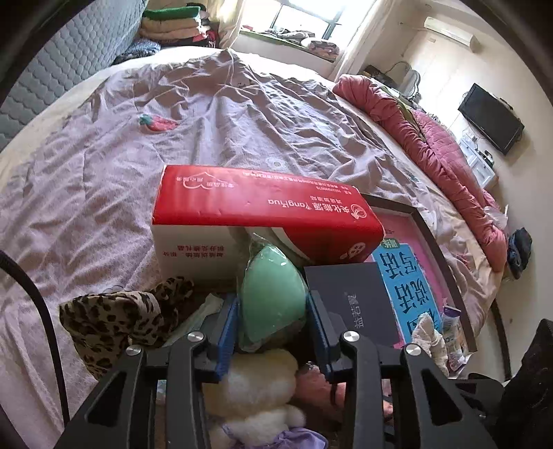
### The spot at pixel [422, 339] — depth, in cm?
The spot at pixel [422, 339] sits about 17.5cm away.

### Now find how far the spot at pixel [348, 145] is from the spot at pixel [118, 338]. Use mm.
Around 547mm, point to point.

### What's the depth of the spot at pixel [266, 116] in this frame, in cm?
The depth is 40.5cm.

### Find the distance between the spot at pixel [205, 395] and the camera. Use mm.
That's 90mm.

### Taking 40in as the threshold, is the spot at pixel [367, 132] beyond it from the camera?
no

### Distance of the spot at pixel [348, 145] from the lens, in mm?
Looks like 463mm.

